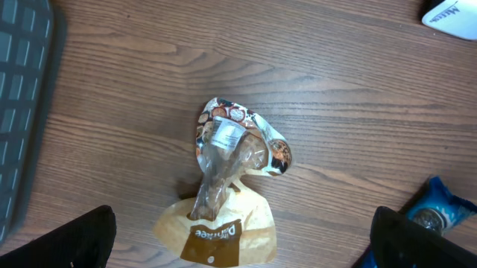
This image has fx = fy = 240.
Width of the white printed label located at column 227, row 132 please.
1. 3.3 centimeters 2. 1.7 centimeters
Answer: 1
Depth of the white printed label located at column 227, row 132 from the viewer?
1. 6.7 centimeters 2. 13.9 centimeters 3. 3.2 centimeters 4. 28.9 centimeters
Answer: 4
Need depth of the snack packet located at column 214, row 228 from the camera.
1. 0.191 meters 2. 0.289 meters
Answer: 2
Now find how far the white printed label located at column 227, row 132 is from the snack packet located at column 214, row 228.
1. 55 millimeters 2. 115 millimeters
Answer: 2
